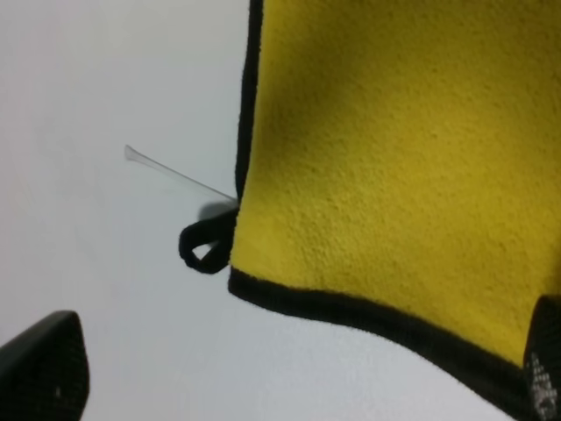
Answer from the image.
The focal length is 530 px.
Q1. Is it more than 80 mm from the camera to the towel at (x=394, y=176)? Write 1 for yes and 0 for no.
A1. 1

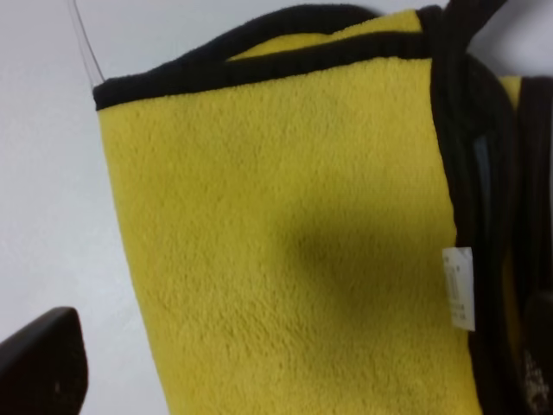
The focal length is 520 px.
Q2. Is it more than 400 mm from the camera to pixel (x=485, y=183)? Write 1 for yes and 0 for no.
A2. 0

